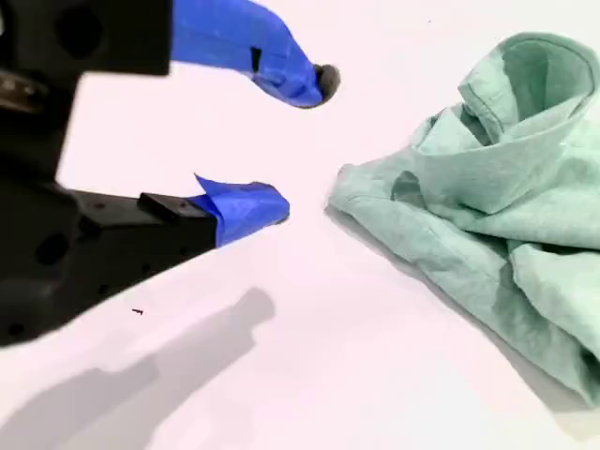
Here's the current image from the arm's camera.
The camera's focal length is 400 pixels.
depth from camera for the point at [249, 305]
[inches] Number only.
5.7

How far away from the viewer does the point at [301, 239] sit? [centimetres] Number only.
17.0

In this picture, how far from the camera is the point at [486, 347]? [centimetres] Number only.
13.2

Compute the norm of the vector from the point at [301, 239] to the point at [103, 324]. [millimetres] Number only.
78

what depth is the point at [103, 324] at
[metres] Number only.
0.141

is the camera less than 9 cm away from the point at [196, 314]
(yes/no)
no

